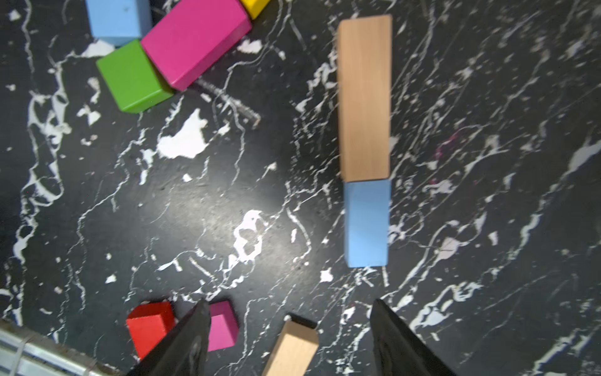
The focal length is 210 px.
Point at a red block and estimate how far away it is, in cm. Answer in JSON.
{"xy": [151, 320], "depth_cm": 17.0}
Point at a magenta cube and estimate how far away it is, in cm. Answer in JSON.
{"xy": [203, 26], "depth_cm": 12.2}
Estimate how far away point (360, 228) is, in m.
0.150
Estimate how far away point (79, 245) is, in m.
0.172
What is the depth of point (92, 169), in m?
0.157
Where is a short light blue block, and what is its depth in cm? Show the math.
Pixel: (366, 195)
Edge pixels: (367, 181), (368, 266)
Size in the image = √((368 − 367)² + (266 − 181)²) = 85 px
True size ≈ 6.0 cm
Depth = focal length × true size ÷ size in the image = 210 × 6.0 ÷ 85 = 14.8 cm
